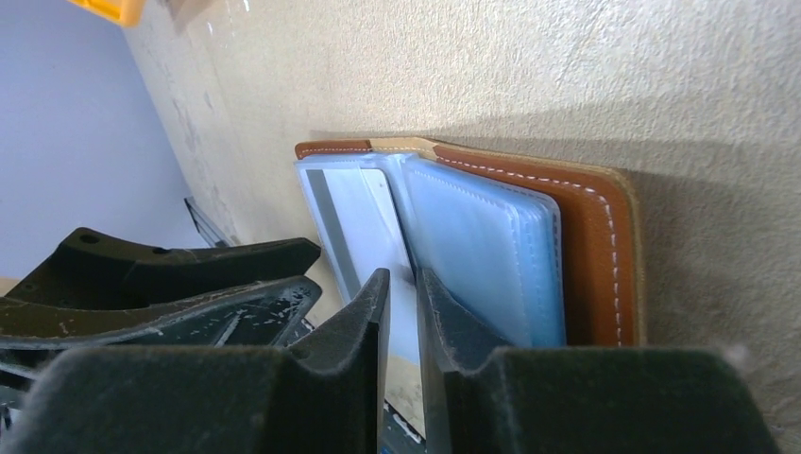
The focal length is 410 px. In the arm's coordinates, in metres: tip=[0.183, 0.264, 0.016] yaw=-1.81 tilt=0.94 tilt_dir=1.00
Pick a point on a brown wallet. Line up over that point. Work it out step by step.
Brown wallet: pixel (590, 189)
Spot straight below the gripper: (404, 275)
Gap right in the image ≈ 0.057 m
Gap up in the image ≈ 0.061 m
Image right, in the arm's axes = (cos(yaw), sin(yaw)) = (cos(-1.81), sin(-1.81)) = (-0.237, -0.972)
Image up, in the arm's axes = (-sin(yaw), cos(yaw)) = (0.972, -0.237)
Move = gap right × image right + gap up × image up = 0.057 × (-0.237, -0.972) + 0.061 × (0.972, -0.237) = (0.046, -0.070) m
Goal = tip + move = (0.183, 0.264) + (0.046, -0.070) = (0.229, 0.194) m
Distance to move = √(0.046² + (-0.070)²) = 0.084 m
Lined up before moving (within 0.02 m)? 0.084 ≥ 0.02, so no
